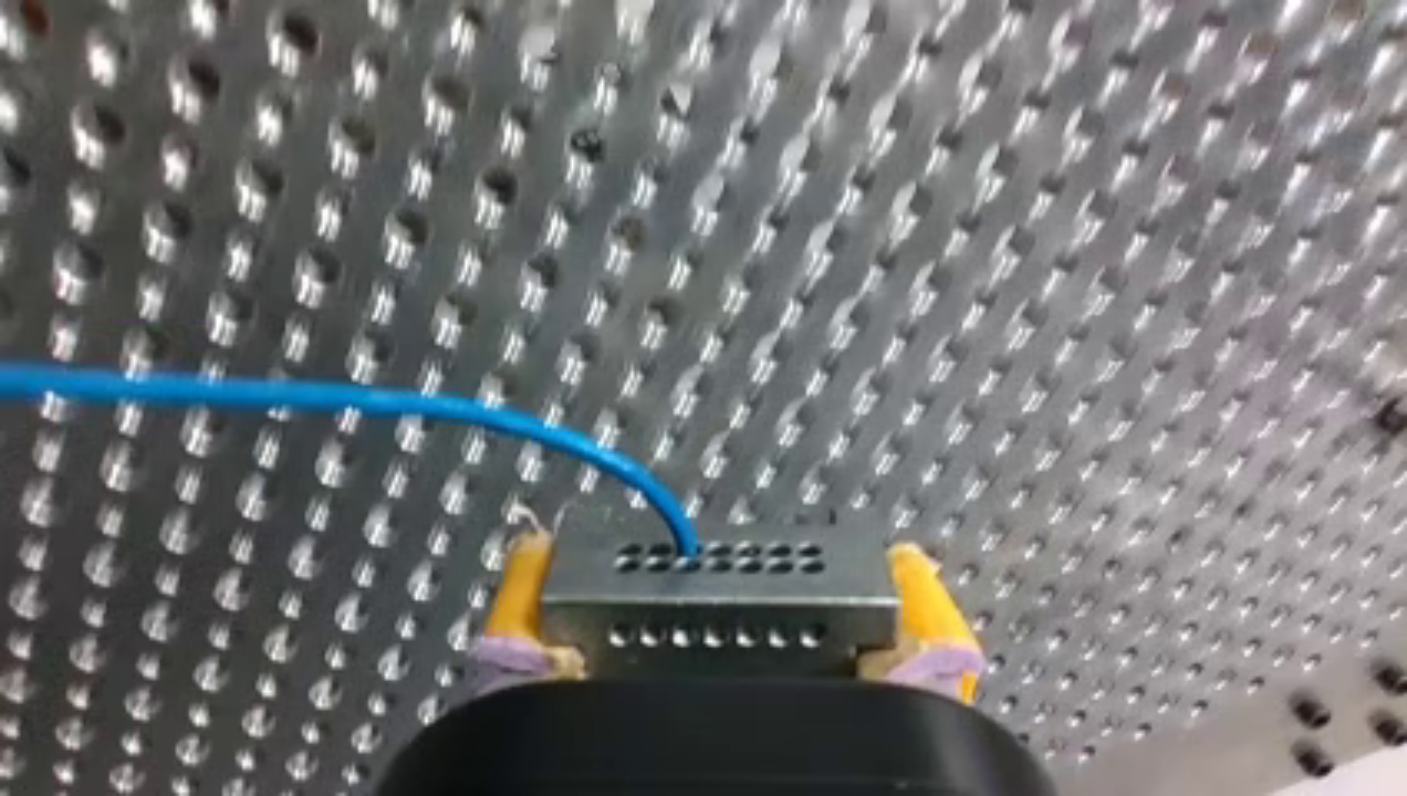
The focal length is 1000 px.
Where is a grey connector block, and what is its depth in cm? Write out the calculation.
Pixel: (715, 598)
Endpoints: (542, 591), (897, 604)
Span in the image = √((897 − 542)² + (604 − 591)²) = 355 px
Real span ≈ 4.0 cm
Depth = focal length × real span ÷ span in the image = 1000 × 4.0 ÷ 355 = 11.3 cm
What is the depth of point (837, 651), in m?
0.114
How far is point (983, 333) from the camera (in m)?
0.242
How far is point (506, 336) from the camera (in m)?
0.220
